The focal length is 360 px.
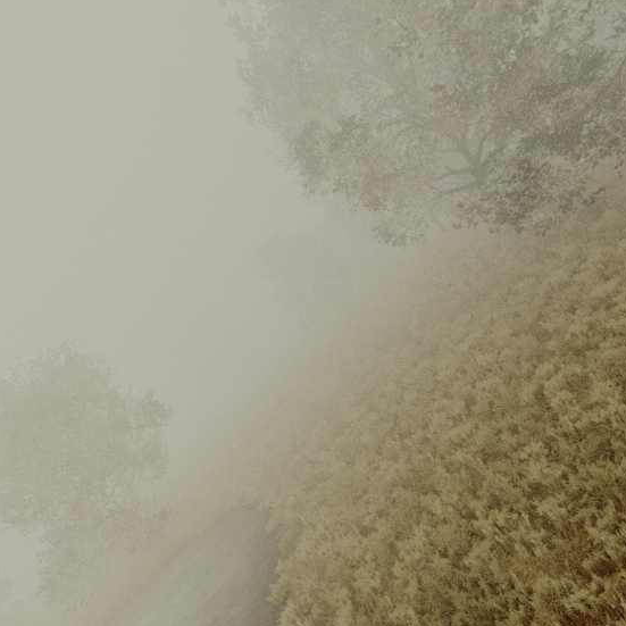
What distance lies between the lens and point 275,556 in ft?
33.5

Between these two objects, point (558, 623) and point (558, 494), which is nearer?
point (558, 623)

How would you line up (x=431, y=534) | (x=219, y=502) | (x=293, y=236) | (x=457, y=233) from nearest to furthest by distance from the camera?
(x=431, y=534)
(x=219, y=502)
(x=457, y=233)
(x=293, y=236)

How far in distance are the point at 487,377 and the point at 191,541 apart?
1497 cm

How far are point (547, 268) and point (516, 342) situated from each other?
4440mm

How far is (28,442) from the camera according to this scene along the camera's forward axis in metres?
16.9

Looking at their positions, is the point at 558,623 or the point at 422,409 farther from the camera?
the point at 422,409

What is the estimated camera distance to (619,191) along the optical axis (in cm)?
1294

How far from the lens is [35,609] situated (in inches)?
1025

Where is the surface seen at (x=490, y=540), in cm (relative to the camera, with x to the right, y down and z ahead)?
(278, 356, 552)

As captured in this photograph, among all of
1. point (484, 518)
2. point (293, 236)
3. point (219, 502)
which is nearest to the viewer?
point (484, 518)

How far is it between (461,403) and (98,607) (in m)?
19.2

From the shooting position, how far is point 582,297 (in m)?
8.87

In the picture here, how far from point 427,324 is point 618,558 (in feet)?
39.0

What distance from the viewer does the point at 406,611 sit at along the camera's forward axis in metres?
5.63

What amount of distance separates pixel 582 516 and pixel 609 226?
31.9 ft

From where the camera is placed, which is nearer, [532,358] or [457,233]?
[532,358]

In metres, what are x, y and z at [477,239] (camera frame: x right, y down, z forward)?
(9.86, -4.37, 21.49)

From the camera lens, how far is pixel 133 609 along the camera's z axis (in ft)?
48.3

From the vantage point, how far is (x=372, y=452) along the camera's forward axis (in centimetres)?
1027

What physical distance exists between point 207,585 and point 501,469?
1067 cm
